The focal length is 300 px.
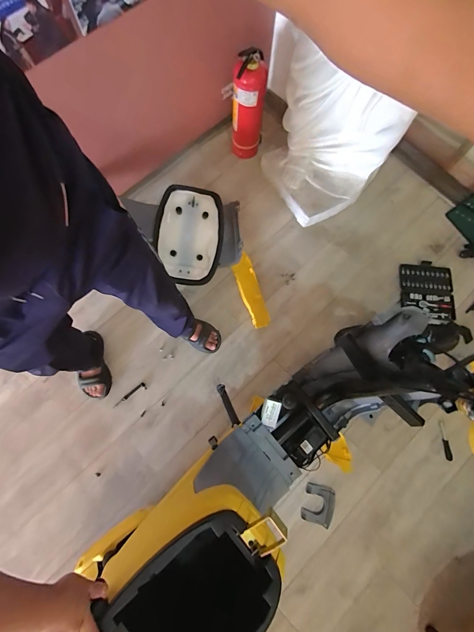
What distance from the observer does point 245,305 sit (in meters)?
1.311

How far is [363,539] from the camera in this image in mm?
1130

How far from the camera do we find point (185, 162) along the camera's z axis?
1.524m

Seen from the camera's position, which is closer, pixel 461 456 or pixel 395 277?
pixel 461 456

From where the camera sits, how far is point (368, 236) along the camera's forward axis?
139.7cm

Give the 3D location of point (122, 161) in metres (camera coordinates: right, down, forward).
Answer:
(-0.592, -0.800, 1.571)

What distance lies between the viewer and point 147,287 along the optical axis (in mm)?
710

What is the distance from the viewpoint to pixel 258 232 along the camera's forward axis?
1.410 meters

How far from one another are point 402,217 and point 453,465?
1048mm

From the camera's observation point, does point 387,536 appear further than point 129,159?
No

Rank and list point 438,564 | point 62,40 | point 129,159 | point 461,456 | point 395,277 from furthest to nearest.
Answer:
point 129,159
point 395,277
point 461,456
point 438,564
point 62,40

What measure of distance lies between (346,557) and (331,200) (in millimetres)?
1415

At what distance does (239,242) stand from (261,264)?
15.6 centimetres

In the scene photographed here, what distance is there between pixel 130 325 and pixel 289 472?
83.7 cm

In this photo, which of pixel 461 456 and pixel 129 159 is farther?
pixel 129 159

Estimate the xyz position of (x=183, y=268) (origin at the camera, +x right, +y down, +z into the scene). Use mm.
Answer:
(-211, -189, 1201)

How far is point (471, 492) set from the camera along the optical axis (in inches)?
41.25

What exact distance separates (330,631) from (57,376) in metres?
1.335

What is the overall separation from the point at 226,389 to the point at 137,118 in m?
1.365

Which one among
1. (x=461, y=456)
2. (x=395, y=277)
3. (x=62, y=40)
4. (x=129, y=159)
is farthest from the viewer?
(x=129, y=159)

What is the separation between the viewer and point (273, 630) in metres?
1.028

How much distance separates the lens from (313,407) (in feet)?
3.191

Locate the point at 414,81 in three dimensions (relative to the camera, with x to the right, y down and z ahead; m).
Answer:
(0.121, -0.159, 0.206)
